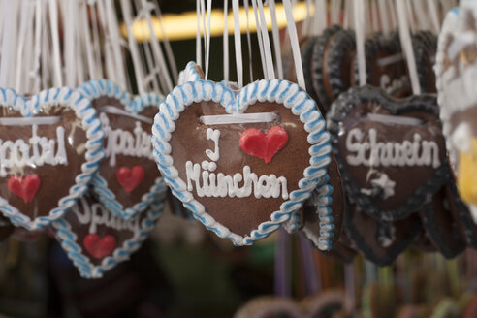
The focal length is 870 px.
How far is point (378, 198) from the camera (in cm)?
84.1
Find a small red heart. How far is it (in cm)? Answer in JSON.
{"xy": [264, 143], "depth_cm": 73.2}
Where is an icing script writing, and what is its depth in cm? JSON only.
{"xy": [231, 181], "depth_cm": 75.0}
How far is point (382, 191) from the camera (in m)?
0.839
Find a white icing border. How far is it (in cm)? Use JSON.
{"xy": [239, 107], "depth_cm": 73.7}
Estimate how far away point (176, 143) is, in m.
0.758
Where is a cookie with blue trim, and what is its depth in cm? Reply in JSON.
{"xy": [241, 153], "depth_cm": 74.2}
